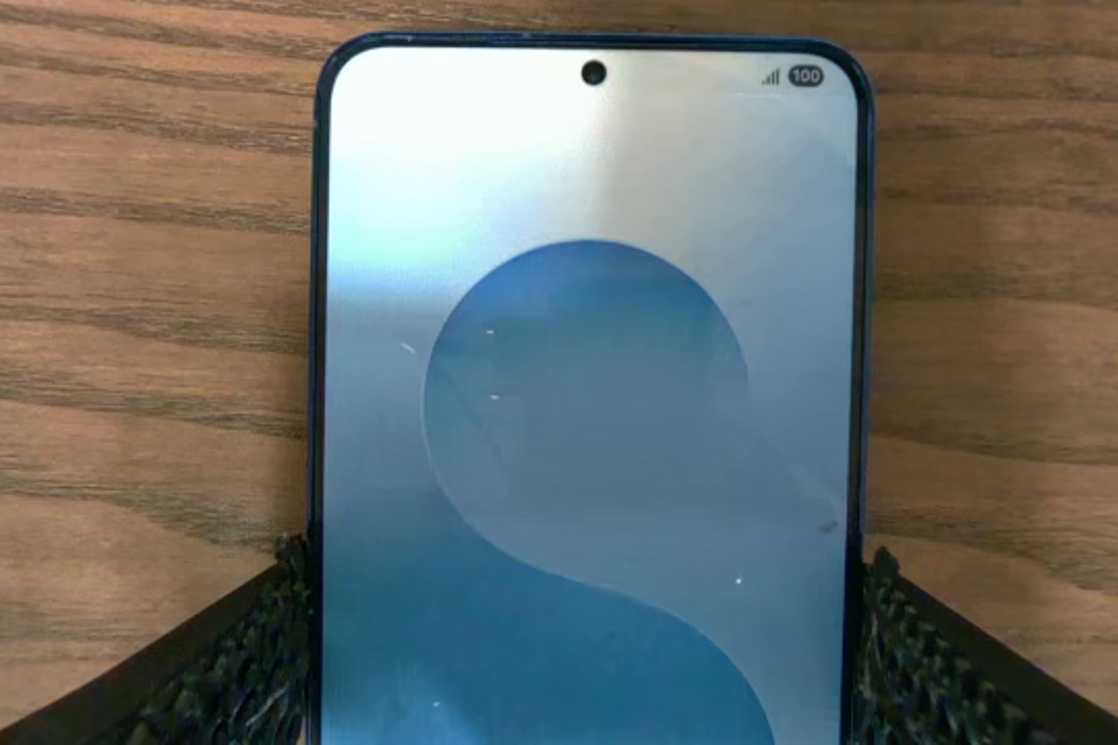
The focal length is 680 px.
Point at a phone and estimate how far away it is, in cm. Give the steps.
Location: (593, 278)
Edge pixels: (312, 385), (865, 395)
Span in pixels = sqrt((865 - 312)^2 + (395 - 385)^2) = 553 px
True span: about 7.4 cm
Distance from the camera = focal length * true span / span in pixels = 680 * 7.4 / 553 = 9.1 cm
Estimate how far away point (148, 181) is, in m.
0.09
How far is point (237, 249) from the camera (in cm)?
9.5
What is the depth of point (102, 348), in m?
0.09
